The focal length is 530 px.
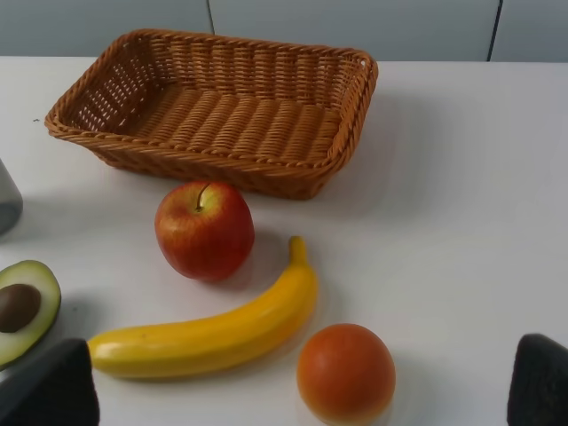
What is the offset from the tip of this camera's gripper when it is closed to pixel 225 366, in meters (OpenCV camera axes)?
(-0.045, 0.076, 0.263)

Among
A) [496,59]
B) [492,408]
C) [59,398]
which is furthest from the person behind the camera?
[496,59]

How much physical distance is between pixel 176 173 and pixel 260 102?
0.140 m

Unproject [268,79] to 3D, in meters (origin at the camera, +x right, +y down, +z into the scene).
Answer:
(-0.015, -0.150, 0.581)

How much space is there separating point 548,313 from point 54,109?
0.459 m

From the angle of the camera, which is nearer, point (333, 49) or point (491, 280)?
point (491, 280)

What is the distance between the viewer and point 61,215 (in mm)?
512

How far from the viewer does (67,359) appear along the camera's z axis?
4.10 inches

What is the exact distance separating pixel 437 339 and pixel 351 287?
7.7 cm

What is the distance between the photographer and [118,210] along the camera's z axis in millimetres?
511

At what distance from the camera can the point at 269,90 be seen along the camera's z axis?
0.587 metres

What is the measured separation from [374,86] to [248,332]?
0.899ft

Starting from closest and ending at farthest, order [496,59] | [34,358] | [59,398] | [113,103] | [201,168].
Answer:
[59,398] → [34,358] → [201,168] → [113,103] → [496,59]

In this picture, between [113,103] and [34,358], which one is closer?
[34,358]

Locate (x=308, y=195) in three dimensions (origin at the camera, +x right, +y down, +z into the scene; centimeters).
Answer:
(2.4, -2.0, 48.8)

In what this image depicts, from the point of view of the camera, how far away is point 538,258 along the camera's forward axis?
44.0cm

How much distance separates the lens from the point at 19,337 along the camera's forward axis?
1.298ft

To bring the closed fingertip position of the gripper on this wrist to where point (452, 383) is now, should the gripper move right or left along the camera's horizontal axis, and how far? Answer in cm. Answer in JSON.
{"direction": "right", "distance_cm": 11.3}

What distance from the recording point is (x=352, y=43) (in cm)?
74.8

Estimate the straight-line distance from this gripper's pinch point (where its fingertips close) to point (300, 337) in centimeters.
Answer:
29.4

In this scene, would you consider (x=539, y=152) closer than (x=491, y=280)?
No

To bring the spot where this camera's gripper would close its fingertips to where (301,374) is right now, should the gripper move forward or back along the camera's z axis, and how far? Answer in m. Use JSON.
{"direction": "forward", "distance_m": 0.237}

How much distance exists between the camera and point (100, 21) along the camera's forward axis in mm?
775

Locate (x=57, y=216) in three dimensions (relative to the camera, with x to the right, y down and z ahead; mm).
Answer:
(-213, -1, 511)

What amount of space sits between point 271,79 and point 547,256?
0.323m

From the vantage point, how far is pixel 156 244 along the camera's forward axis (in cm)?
48.0

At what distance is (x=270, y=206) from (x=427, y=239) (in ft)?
0.475
